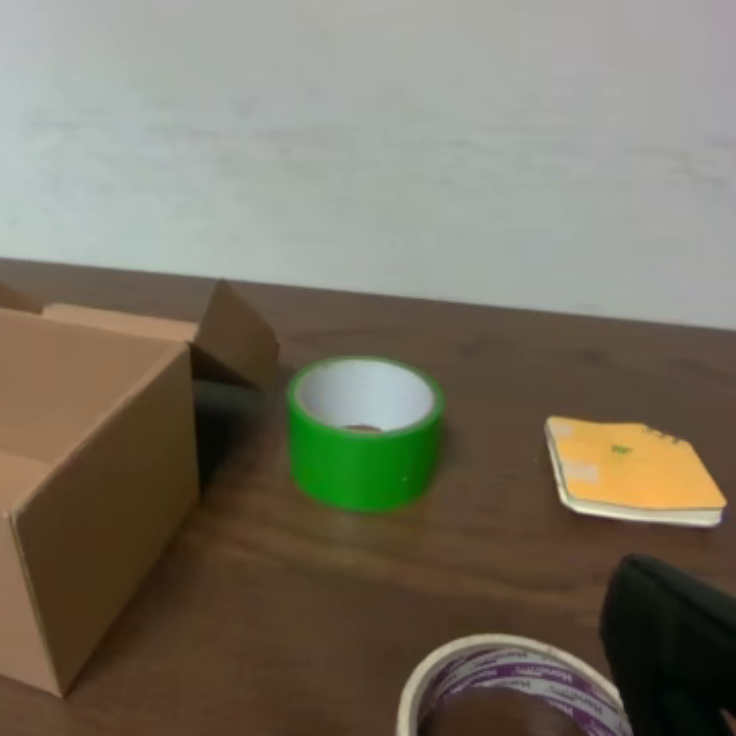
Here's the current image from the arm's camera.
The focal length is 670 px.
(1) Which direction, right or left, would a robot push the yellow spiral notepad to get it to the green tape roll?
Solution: left
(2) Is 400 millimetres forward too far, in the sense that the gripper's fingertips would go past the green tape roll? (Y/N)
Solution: Y
